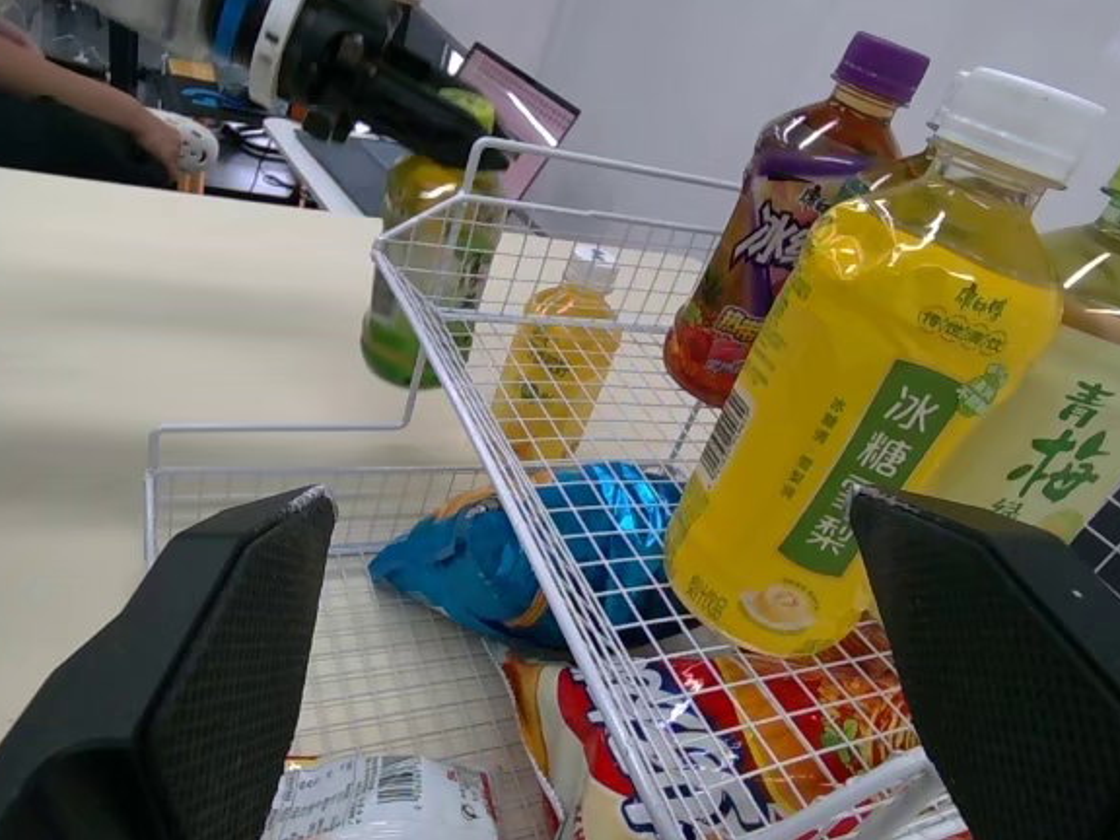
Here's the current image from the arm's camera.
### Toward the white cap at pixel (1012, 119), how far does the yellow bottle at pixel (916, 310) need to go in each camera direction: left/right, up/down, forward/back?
0.019 meters right / 0.042 meters up / 0.005 meters back.

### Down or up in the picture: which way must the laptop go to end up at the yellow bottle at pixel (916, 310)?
Down.

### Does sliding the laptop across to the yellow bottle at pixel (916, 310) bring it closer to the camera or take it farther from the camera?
Closer.

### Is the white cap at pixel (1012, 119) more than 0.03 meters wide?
No.

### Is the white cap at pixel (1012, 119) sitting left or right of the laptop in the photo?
Right.

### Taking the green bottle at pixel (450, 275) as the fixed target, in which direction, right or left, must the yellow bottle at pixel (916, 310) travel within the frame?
Left.

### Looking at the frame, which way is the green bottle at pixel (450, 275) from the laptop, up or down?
Down.

